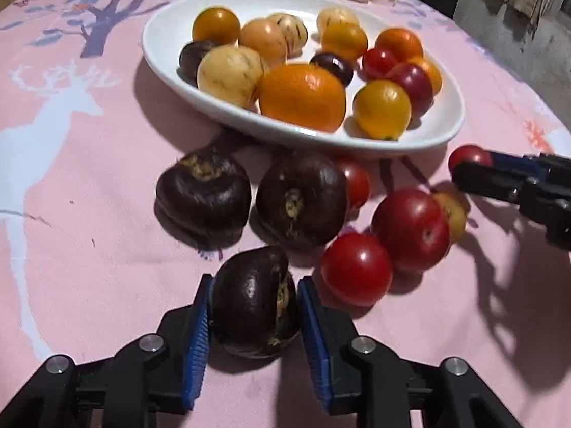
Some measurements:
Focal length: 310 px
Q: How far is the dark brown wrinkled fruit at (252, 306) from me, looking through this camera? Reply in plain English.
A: Depth: 95 millimetres.
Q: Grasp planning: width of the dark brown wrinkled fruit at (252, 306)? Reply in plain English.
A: I'd estimate 30 millimetres.
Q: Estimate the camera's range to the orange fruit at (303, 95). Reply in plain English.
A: Close to 144 millimetres.
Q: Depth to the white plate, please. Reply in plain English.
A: 211 millimetres from the camera.
